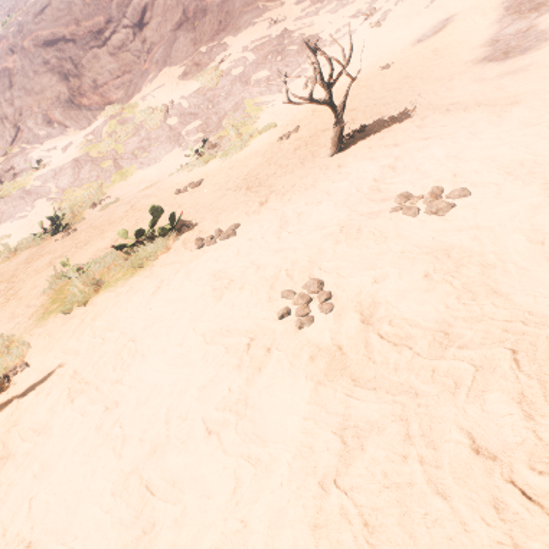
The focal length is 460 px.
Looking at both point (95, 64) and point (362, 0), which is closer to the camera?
point (362, 0)

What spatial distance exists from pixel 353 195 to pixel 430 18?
9730 mm

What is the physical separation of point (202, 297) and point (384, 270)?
207cm

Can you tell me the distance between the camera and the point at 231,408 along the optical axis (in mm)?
3301

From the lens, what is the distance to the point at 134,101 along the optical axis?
779 inches

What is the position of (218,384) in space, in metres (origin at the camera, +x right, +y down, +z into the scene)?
(-0.46, 0.87, 3.65)

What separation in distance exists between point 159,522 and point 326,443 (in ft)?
3.55

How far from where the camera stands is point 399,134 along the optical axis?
7642 millimetres

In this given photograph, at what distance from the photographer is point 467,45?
34.4 feet

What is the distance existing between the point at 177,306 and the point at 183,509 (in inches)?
112

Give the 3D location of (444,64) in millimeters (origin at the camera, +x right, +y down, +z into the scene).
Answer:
(3635, -4571, 10264)

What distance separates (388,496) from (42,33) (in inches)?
1137

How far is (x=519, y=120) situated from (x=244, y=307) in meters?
4.30

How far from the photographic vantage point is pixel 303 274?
469 cm

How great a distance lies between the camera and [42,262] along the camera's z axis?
1077 centimetres

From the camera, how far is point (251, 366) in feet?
11.9

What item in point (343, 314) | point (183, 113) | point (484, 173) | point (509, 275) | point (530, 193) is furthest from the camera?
point (183, 113)

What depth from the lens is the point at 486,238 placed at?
12.9 feet

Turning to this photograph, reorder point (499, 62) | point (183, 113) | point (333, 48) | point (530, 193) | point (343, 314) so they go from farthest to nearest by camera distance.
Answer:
point (183, 113) → point (333, 48) → point (499, 62) → point (530, 193) → point (343, 314)

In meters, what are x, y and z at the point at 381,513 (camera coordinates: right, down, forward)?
(0.49, 1.12, 2.23)

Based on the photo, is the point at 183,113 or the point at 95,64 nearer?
the point at 183,113

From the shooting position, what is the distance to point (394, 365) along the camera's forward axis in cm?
306

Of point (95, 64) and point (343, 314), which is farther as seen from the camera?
point (95, 64)
